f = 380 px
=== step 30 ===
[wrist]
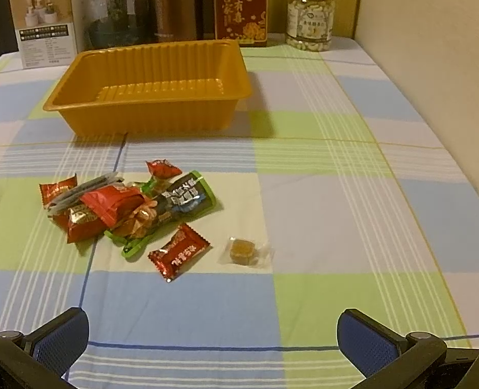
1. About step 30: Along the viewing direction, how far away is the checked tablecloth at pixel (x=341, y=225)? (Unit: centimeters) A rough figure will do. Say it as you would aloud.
thirty-nine centimetres
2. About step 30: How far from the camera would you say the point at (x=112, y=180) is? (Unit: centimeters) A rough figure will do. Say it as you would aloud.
thirty-nine centimetres
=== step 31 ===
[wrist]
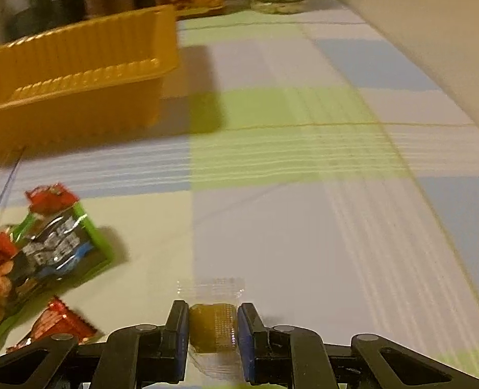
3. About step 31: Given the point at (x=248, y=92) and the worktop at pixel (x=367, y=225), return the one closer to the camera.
the worktop at pixel (x=367, y=225)
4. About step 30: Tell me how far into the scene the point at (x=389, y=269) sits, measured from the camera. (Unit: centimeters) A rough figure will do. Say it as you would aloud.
thirty-five centimetres
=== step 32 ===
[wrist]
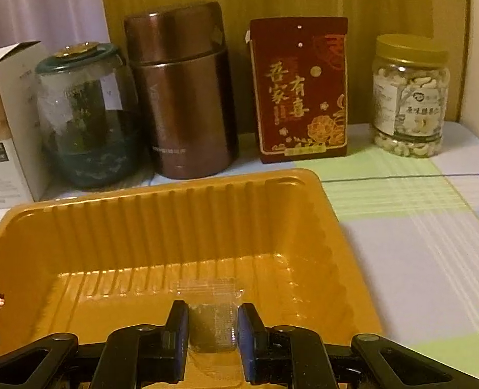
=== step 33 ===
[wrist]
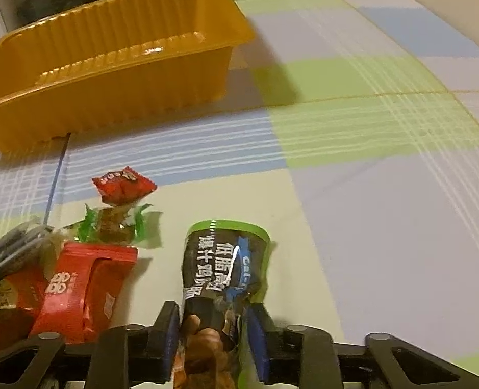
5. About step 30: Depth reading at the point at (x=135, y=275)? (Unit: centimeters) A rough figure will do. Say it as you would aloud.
thirty-three centimetres
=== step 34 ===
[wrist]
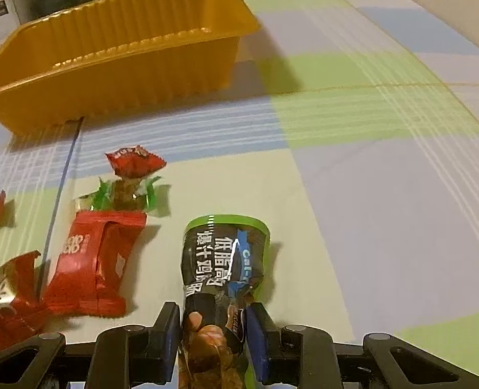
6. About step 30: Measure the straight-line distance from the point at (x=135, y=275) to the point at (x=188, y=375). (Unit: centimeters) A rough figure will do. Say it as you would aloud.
eleven centimetres
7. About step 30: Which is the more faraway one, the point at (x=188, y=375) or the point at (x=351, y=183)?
the point at (x=351, y=183)
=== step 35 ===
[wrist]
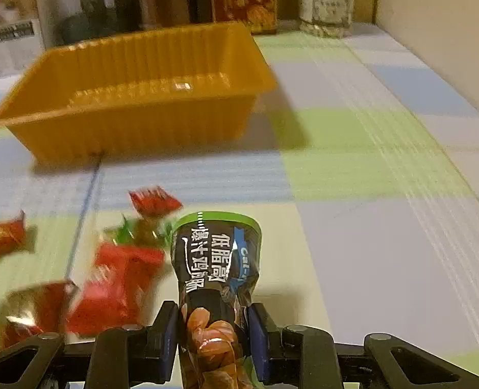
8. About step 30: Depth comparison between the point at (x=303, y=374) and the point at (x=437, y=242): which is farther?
the point at (x=437, y=242)
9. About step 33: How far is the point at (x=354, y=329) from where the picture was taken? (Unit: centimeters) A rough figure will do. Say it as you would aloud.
seventeen centimetres
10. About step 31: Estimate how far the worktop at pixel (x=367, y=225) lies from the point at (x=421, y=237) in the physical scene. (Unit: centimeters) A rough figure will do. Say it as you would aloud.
four centimetres
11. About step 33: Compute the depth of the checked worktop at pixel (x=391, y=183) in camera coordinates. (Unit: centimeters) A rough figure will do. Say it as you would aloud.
twenty-four centimetres
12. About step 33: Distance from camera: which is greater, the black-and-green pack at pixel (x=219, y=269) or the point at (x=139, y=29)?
the point at (x=139, y=29)
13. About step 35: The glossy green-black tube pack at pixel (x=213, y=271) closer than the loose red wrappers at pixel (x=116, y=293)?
yes
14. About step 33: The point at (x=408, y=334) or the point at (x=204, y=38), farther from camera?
the point at (x=204, y=38)
